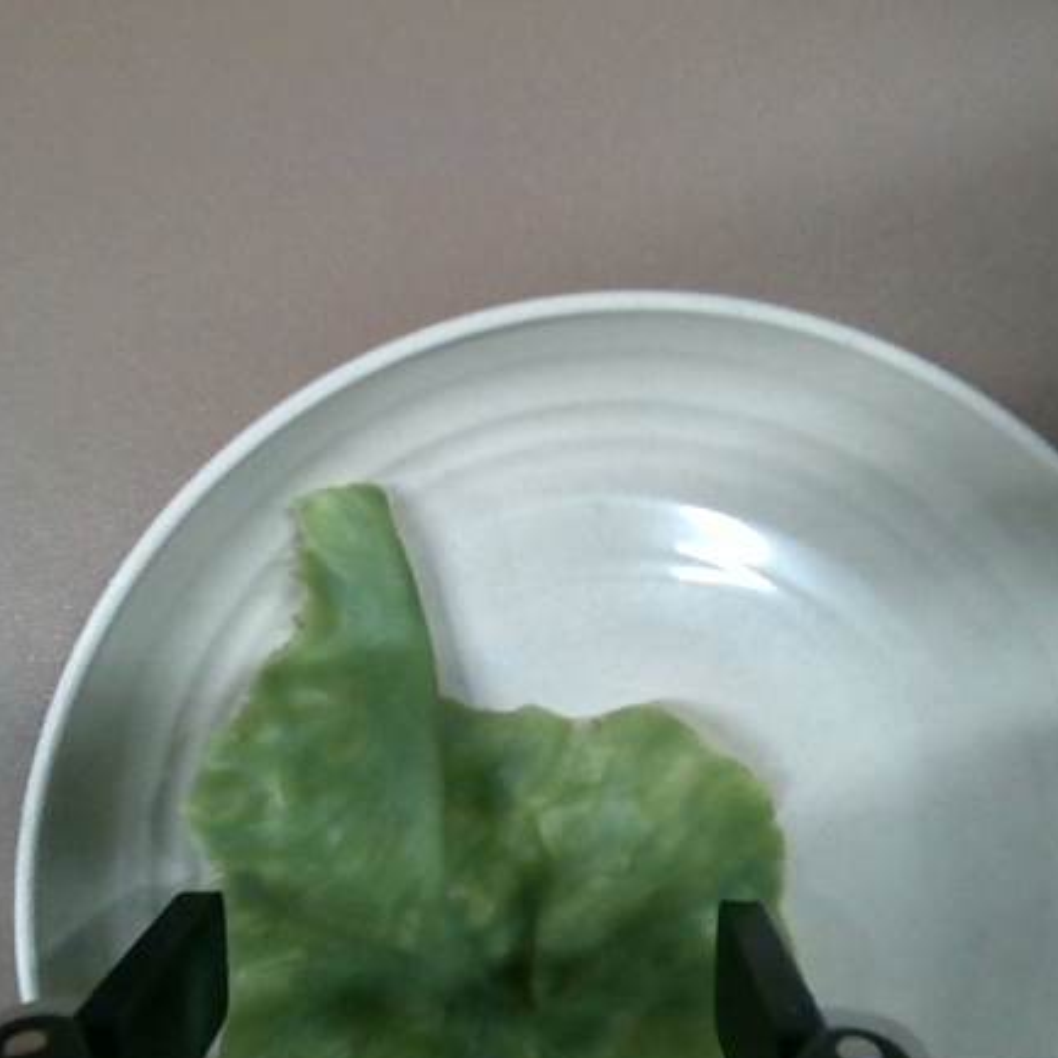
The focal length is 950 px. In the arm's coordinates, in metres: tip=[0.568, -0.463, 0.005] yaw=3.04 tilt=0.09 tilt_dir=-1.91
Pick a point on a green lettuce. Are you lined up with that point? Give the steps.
Green lettuce: pixel (470, 897)
Spot straight below the gripper: (471, 954)
Offset right in the image: about 0.000 m
Offset up in the image: about 0.011 m
Image right, in the arm's axes = (cos(yaw), sin(yaw)) = (cos(3.04), sin(3.04)) = (-0.995, 0.101)
Image up, in the arm's axes = (-sin(yaw), cos(yaw)) = (-0.101, -0.995)
Move = offset right * image right + offset up * image up = 0.000 * (-0.995, 0.101) + 0.011 * (-0.101, -0.995) = (-0.001, -0.011) m
Goal = tip + move = (0.568, -0.463) + (-0.001, -0.011) = (0.567, -0.474) m
Distance to move = sqrt((-0.001)^2 + (-0.011)^2) = 0.011 m
Lined up (within 0.02 m)? 0.011 < 0.02, so yes
